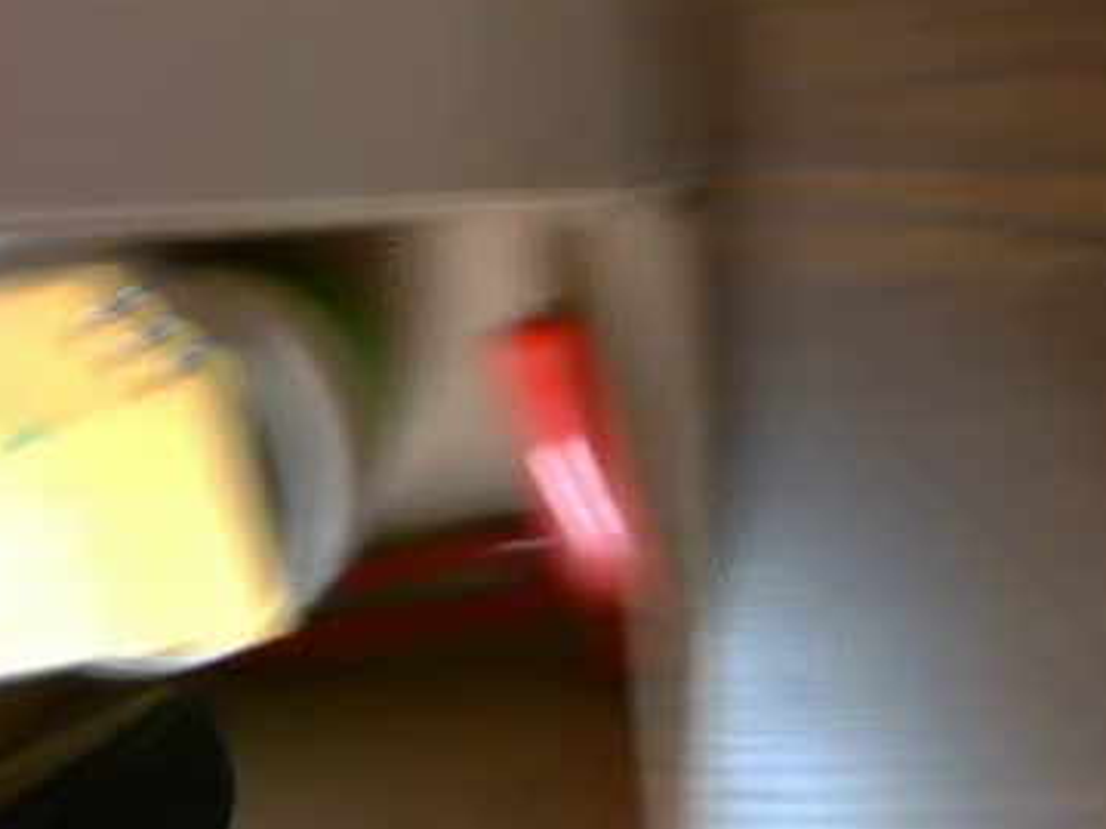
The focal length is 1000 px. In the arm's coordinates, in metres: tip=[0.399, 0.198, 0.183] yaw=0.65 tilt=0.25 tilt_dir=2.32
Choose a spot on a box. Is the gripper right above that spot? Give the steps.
Box: pixel (220, 41)
Where the gripper would land: (720, 396)
Error right in the image ≈ -0.104 m
Error up in the image ≈ 0.086 m
Image right, in the arm's axes = (cos(yaw), sin(yaw)) = (cos(0.65), sin(0.65)) = (0.796, 0.605)
Image up, in the arm's axes = (-sin(yaw), cos(yaw)) = (-0.605, 0.796)
Move = error right · image right + error up · image up = -0.104 · (0.796, 0.605) + 0.086 · (-0.605, 0.796) = (-0.135, 0.006) m
Target = tip + move = (0.399, 0.198) + (-0.135, 0.006) = (0.264, 0.204) m
Distance to move = √((-0.135)² + 0.006²) = 0.135 m
Lined up (within 0.02 m)? 0.135 ≥ 0.02, so no
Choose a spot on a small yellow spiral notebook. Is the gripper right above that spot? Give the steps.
Small yellow spiral notebook: pixel (35, 479)
Where the gripper would land: (720, 396)
Error right in the image ≈ -0.129 m
Error up in the image ≈ 0.002 m
Image right, in the arm's axes = (cos(yaw), sin(yaw)) = (cos(0.65), sin(0.65)) = (0.796, 0.605)
Image up, in the arm's axes = (-sin(yaw), cos(yaw)) = (-0.605, 0.796)
Move = error right · image right + error up · image up = -0.129 · (0.796, 0.605) + 0.002 · (-0.605, 0.796) = (-0.104, -0.076) m
Target = tip + move = (0.399, 0.198) + (-0.104, -0.076) = (0.295, 0.122) m
Distance to move = √((-0.104)² + (-0.076)²) = 0.129 m
Lined up (within 0.02 m)? 0.129 ≥ 0.02, so no
